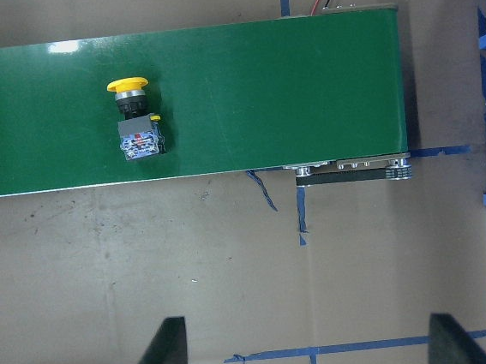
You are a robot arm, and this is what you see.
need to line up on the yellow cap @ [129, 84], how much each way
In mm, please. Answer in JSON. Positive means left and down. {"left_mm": 158, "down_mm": -127}
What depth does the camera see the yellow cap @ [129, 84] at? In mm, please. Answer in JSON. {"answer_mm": 395}
